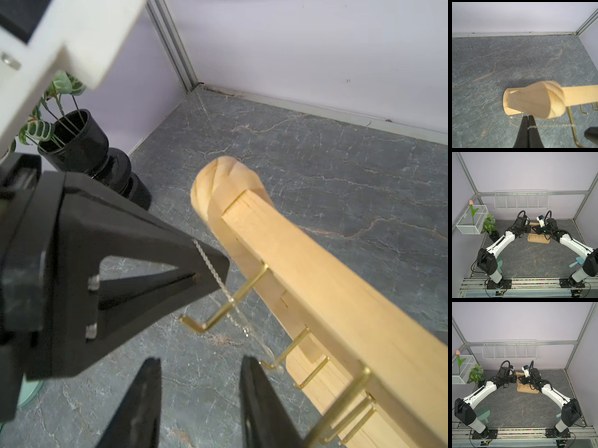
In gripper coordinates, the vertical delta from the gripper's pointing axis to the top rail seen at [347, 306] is 1.6 cm up.
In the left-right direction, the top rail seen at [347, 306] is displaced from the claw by 4.8 cm to the right.
